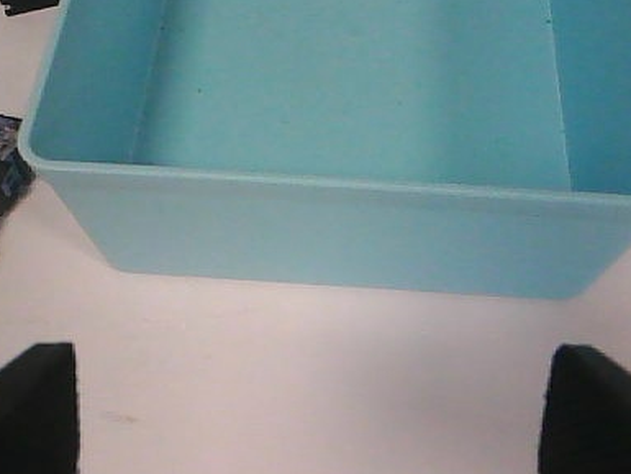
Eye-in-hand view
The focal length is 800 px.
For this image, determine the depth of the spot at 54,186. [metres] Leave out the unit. 0.293
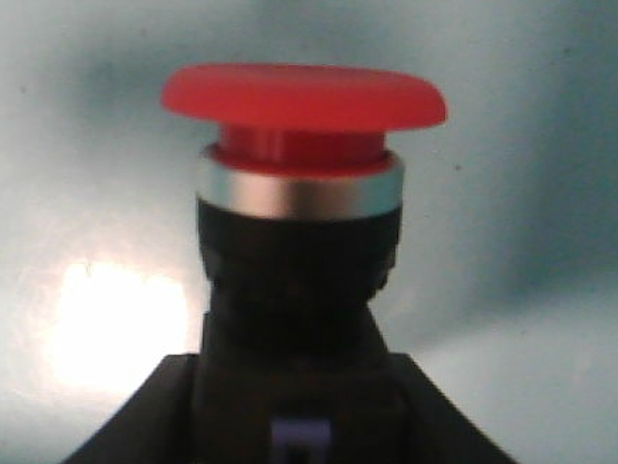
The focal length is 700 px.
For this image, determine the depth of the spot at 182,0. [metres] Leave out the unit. 0.130
